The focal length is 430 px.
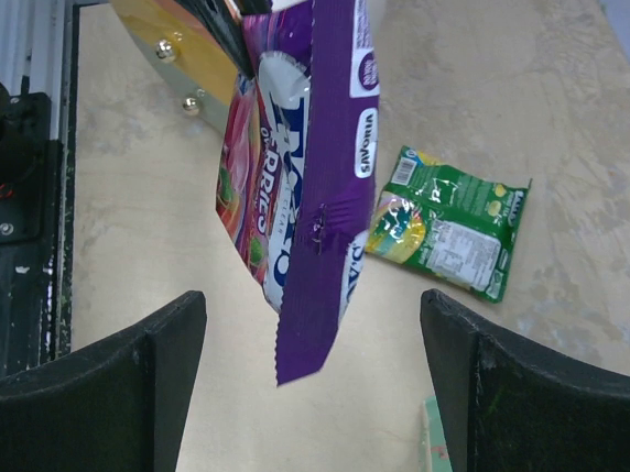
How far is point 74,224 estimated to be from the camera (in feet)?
1.611

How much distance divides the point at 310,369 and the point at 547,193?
43.1cm

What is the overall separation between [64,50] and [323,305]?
61.4 centimetres

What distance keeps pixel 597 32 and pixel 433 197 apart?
354 mm

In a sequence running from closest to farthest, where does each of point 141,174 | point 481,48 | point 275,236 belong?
point 275,236
point 141,174
point 481,48

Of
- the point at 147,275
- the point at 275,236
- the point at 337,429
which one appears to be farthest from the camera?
the point at 147,275

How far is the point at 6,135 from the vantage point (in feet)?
1.500

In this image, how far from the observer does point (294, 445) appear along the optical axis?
400 mm

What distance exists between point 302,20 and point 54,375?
0.362 feet

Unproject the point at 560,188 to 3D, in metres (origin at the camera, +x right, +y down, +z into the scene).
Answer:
(0.279, -0.054, 0.490)

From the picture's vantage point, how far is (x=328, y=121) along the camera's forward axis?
0.128m

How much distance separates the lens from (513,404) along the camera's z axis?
0.261 feet

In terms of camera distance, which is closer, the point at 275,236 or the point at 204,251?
the point at 275,236

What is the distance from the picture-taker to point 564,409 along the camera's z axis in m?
0.063

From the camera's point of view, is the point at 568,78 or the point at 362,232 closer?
the point at 362,232

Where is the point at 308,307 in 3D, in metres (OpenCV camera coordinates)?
(-0.002, 0.025, 0.152)

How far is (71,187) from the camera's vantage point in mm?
509

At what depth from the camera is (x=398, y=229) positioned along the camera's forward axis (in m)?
0.453

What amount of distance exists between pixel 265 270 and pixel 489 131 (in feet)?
1.418

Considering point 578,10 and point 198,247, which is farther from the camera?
point 578,10

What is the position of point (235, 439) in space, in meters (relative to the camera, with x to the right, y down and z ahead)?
(-0.076, 0.194, 0.403)

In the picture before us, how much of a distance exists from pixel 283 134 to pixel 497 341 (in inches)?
3.59

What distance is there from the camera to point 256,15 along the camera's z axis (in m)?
0.143
